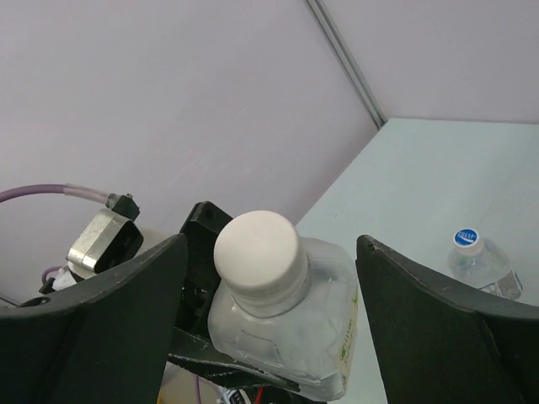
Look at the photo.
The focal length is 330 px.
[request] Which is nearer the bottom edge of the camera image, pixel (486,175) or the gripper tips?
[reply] The gripper tips.
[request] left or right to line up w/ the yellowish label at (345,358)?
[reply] Right.
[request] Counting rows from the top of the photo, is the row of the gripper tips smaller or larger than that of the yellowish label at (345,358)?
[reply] Smaller.
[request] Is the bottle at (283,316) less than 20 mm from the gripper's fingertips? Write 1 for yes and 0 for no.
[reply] 0
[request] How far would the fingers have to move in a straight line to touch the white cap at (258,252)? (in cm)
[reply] 0.9 cm.
